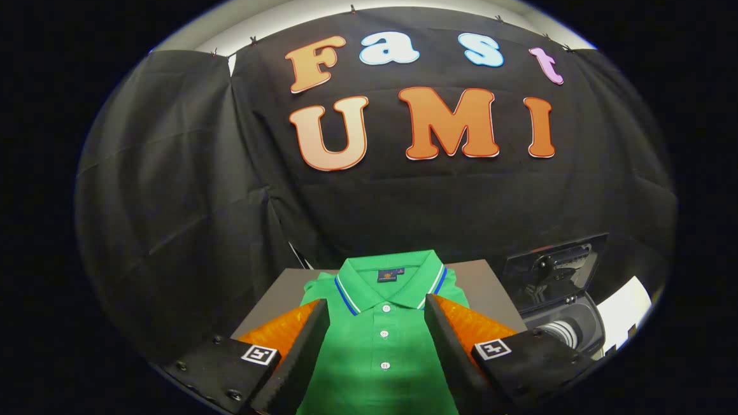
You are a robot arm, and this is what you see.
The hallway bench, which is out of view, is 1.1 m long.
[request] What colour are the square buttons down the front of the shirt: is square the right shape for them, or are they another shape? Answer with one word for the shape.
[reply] Round
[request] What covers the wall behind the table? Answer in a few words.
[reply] A black cloth backdrop
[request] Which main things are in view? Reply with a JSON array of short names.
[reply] ["polo shirt", "table", "cut-out letters", "curtain", "gripper fingers", "open black case"]
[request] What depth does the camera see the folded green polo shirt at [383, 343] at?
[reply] In this image, the depth of the folded green polo shirt at [383, 343] is roughly 17.3cm.
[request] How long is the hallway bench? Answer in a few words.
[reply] 1.1 m long
